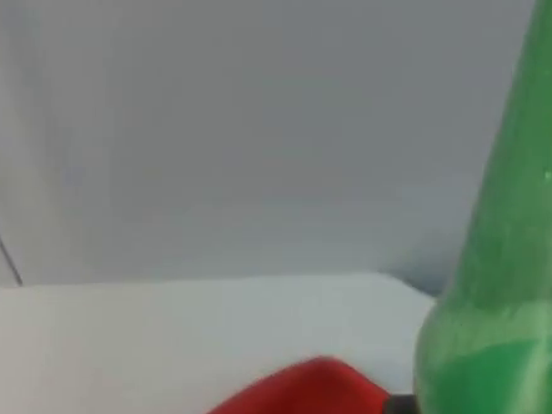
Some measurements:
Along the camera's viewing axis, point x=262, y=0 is 15.1 inches out.
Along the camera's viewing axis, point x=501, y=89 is 17.1 inches out.
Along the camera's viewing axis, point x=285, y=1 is 15.1 inches out.
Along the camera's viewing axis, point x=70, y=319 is 21.8 inches out.
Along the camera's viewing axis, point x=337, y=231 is 21.0 inches out.
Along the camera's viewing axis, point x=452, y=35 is 15.9 inches out.
